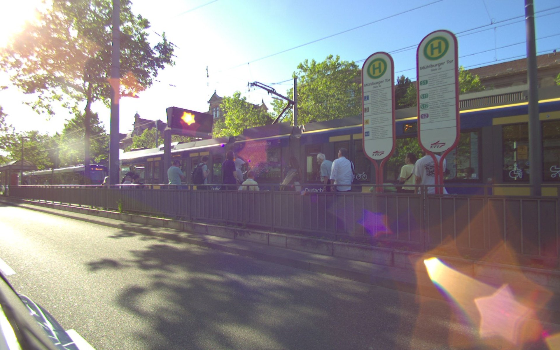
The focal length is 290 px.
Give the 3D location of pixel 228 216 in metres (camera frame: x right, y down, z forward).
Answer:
(-1.10, 0.96, 6.78)

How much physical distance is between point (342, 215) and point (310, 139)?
5.15 metres

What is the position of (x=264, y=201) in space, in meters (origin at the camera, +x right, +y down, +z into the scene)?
(-0.23, 0.55, 6.10)

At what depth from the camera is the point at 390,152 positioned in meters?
4.64

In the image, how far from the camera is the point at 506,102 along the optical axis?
6.64 m

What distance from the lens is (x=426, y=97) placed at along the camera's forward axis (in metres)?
4.30

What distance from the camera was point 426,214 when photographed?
13.7 ft

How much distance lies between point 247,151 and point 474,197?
28.8ft

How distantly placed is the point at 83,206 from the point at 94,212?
5.54ft

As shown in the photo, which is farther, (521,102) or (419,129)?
(521,102)

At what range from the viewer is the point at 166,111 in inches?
376

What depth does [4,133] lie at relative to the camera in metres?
39.6

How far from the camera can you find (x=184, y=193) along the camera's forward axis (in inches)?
309

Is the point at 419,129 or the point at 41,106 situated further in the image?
the point at 41,106

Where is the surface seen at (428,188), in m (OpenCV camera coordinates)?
(2.15, 0.20, 4.11)

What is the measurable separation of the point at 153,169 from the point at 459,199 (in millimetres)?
15649

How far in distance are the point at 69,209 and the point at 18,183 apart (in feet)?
55.0

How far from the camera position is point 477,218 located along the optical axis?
3774 mm

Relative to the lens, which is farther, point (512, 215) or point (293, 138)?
point (293, 138)

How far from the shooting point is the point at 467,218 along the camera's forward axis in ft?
12.5

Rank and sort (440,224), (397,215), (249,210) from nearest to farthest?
(397,215)
(440,224)
(249,210)

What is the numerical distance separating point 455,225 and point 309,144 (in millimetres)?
6216

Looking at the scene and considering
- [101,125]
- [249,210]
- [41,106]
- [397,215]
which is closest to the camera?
[397,215]
